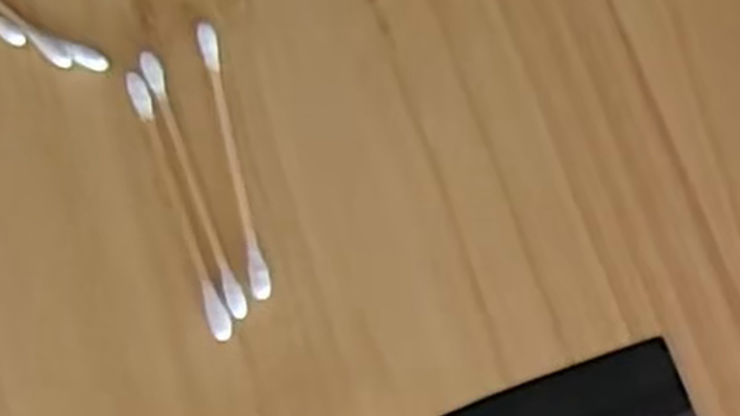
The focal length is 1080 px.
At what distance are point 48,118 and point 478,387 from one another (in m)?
0.13

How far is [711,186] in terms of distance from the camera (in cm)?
26.8

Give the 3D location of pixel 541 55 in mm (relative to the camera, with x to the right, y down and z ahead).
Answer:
(44, -39, 278)

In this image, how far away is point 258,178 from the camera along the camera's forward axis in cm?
27.1

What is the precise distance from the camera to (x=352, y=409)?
0.26 meters

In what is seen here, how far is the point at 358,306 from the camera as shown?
264mm

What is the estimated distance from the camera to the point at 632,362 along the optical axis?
0.26 meters

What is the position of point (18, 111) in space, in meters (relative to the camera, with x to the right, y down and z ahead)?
(-0.088, -0.024, 0.277)

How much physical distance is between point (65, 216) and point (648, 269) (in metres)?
0.14

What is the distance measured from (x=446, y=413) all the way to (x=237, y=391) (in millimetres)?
51

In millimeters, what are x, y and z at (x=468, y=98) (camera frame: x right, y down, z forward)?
(25, -28, 275)

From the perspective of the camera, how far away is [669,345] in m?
0.26

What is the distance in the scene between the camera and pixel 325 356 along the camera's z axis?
261 mm

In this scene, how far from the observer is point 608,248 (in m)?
0.27

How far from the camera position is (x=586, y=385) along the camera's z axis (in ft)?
0.85

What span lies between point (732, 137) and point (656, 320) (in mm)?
50

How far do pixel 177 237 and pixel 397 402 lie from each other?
0.07m
